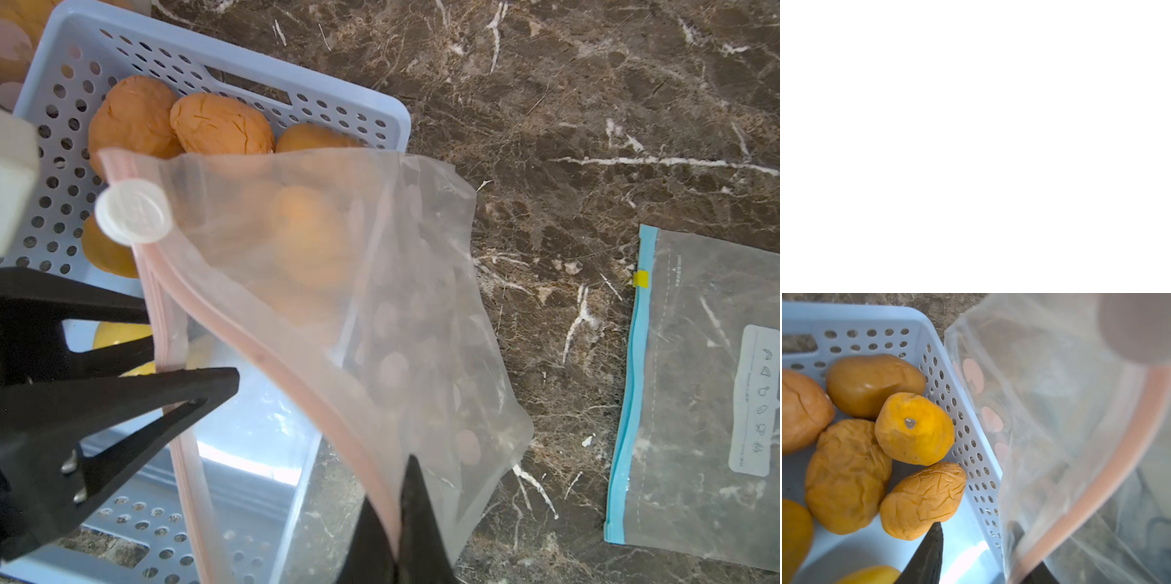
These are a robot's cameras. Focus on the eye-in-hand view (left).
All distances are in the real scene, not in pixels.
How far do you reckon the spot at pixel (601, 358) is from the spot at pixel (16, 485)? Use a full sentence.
The straight-line distance between the spot at pixel (601, 358) and the spot at pixel (16, 485) is 36.3 centimeters.
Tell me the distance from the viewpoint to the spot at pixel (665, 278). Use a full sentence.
The spot at pixel (665, 278) appears at a camera distance of 29.7 centimeters.
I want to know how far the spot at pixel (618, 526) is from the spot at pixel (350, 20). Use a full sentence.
Measured point to point, the spot at pixel (618, 526) and the spot at pixel (350, 20) are 49.7 centimeters apart.
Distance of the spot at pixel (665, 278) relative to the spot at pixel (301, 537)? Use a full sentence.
Taking depth into account, the spot at pixel (301, 537) and the spot at pixel (665, 278) are 38.9 centimeters apart.
